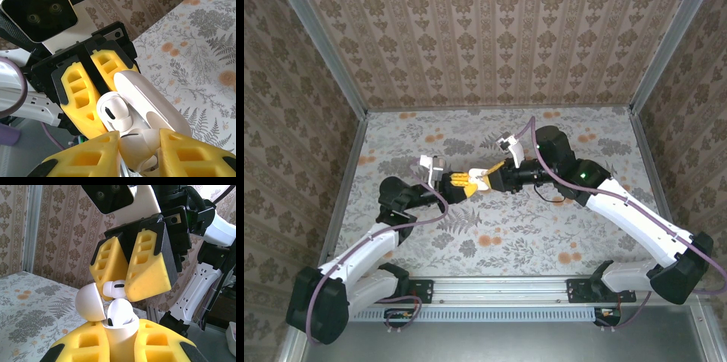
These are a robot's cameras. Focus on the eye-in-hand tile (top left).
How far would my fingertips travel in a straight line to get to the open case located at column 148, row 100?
Roughly 0.9 in.

